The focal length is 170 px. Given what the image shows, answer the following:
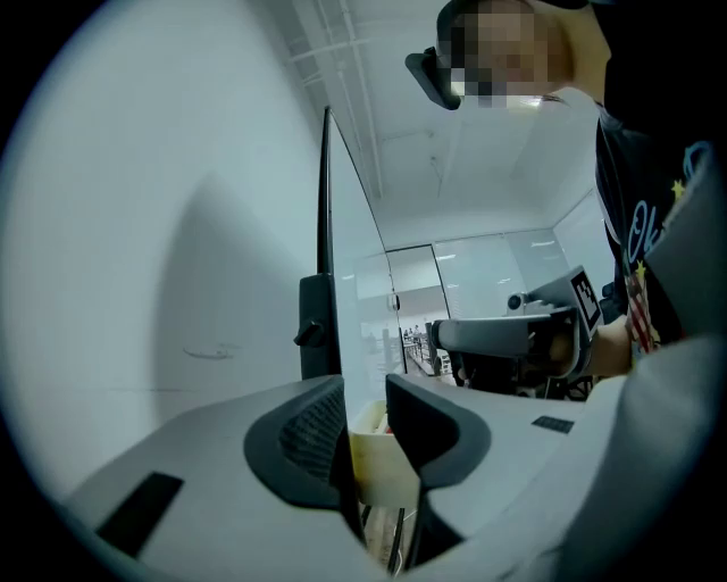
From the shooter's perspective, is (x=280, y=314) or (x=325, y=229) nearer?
(x=325, y=229)

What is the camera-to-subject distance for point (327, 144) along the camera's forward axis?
0.807ft

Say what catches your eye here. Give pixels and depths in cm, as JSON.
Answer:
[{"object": "knob", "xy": [308, 329], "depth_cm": 12.2}]

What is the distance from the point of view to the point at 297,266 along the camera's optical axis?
2.306 ft

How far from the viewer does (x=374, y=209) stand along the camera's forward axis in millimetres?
2590

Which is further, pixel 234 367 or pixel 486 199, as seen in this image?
pixel 486 199

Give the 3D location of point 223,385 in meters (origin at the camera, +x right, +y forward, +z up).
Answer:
(-0.288, 0.268, -0.198)

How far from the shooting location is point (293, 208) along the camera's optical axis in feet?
2.436

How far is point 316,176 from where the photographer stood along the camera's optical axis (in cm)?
112.2

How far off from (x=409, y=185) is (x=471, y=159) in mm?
1076

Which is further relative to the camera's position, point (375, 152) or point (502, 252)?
point (502, 252)

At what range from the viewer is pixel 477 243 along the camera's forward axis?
7.157ft

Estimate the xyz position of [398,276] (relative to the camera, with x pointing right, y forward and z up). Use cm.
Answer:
(48.9, 237.8, 18.6)

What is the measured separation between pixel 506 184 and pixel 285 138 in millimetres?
3504

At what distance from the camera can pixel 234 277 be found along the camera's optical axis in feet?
1.206

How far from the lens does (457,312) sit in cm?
204.9

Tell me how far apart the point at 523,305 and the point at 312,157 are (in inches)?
59.90

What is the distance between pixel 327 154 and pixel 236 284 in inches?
14.12
